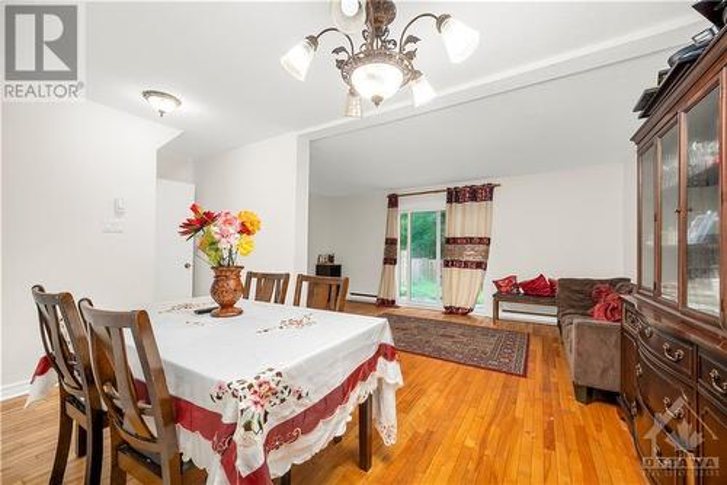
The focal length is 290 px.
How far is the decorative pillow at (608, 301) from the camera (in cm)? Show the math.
Edge pixels: (606, 284), (606, 321)
Physical span ~ 27.8 cm
Apparent span = 321 - 284 = 37 px
Distance = focal length * physical span / apparent span = 290 * 27.8 / 37 = 217.9 cm
